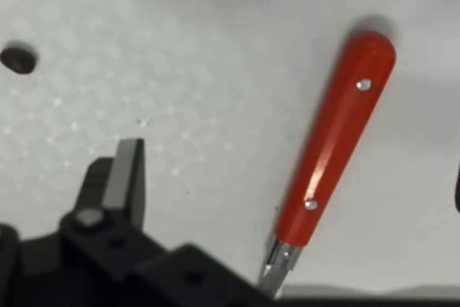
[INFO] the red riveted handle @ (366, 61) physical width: 1.6 centimetres
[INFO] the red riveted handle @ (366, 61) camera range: 19.4 centimetres
